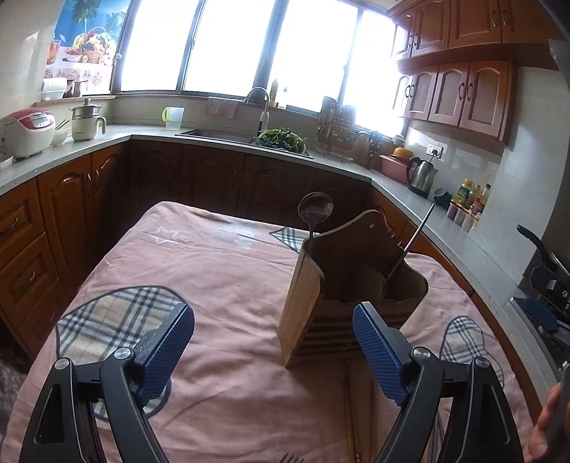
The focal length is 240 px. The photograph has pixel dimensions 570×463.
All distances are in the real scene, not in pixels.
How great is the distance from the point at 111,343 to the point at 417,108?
5.835 ft

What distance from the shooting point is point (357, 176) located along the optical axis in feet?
4.160

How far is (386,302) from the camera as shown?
8.77 inches

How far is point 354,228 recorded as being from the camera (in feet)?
0.813

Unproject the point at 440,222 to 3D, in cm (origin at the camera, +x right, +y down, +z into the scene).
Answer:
(67.2, -4.5, 87.5)

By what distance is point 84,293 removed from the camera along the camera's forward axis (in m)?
0.245

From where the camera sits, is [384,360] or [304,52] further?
[304,52]

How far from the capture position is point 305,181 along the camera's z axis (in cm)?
129.0

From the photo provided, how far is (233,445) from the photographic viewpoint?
15.0cm

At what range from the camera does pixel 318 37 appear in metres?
1.475

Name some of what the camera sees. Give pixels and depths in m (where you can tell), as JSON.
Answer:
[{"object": "dark metal ladle-shaped spoon", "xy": [316, 211], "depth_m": 0.224}, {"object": "thin metal handle", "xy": [415, 236]}, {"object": "tall dark back panel", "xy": [347, 251], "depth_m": 0.254}]

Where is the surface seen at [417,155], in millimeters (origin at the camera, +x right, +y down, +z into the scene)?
(1066, -615, 1643)

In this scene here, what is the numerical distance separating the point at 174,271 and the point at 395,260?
0.318m

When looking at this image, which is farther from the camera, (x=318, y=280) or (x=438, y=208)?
(x=438, y=208)

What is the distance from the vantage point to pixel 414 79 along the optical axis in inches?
48.93

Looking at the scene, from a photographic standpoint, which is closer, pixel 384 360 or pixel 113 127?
pixel 384 360

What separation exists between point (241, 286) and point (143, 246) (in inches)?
7.58

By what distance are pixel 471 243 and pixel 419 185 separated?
658mm
